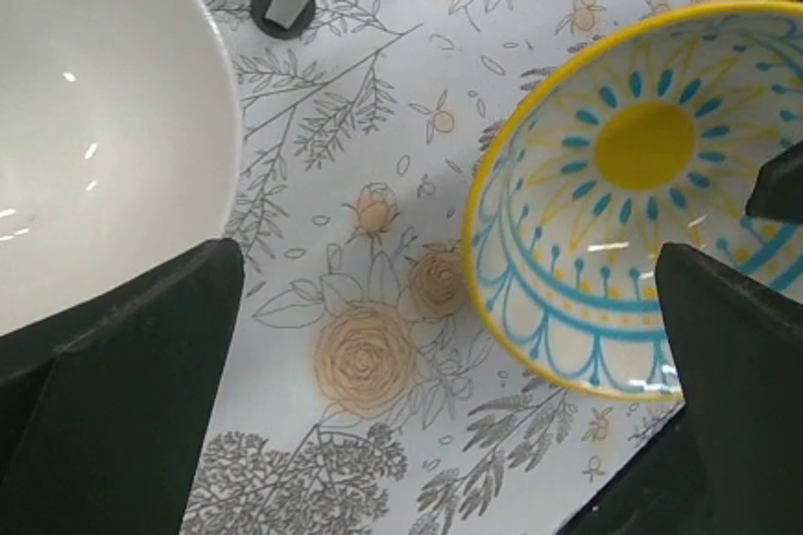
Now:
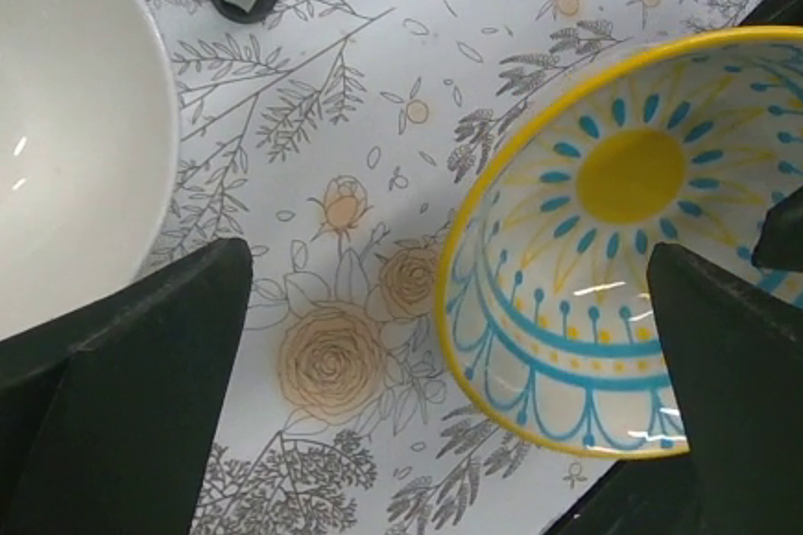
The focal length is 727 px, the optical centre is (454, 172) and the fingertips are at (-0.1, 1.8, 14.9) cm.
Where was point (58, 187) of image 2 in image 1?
[126, 189]
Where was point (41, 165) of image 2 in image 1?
[110, 168]
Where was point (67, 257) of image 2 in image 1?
[136, 254]
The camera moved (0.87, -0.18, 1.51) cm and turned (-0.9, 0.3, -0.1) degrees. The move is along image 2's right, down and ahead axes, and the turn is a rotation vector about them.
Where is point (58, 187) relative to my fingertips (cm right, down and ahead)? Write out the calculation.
In image 1: (126, 189)
Lens distortion: small
Corrected for the turn = (126, 189) rotated by (0.9, -0.3, 0.1) degrees = (121, 177)
Shift in x = 121 - 58 = 63 px
Pixels from centre = 121 - 454 = -333 px
Depth = (focal length × move right - pixels from centre × move ahead) / shift = (727 × 0.87 - (-333) × 1.51) / 63 = (632.49 - (-502.83)) / 63 = 1135.32 / 63 = 18.0 cm
Right of the camera = (x - centre x) × depth / focal length = (58 - 454) × 18.0 / 727 = -9.8 cm
Down from the camera = (y - centre y) × depth / focal length = (187 - 172) × 18.0 / 727 = 0.4 cm
From the fingertips = (right, down, depth) - fingertips = (-9.8, 0.4, 18.0) - (-0.1, 1.8, 14.9) = (-9.7, -1.4, 3.1) cm
Would closing now pinch that exact spot? no
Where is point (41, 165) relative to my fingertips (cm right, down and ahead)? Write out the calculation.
In image 1: (110, 168)
Lens distortion: small
Corrected for the turn = (110, 168) rotated by (0.9, -0.3, 0.1) degrees = (105, 156)
Shift in x = 105 - 41 = 64 px
Pixels from centre = 105 - 454 = -349 px
Depth = (focal length × move right - pixels from centre × move ahead) / shift = (727 × 0.87 - (-349) × 1.51) / 64 = (632.49 - (-526.99)) / 64 = 1159.48 / 64 = 18.1 cm
Right of the camera = (x - centre x) × depth / focal length = (41 - 454) × 18.1 / 727 = -10.3 cm
Down from the camera = (y - centre y) × depth / focal length = (165 - 172) × 18.1 / 727 = -0.2 cm
From the fingertips = (right, down, depth) - fingertips = (-10.3, -0.2, 18.1) - (-0.1, 1.8, 14.9) = (-10.2, -2.0, 3.2) cm
Would closing now pinch that exact spot? no
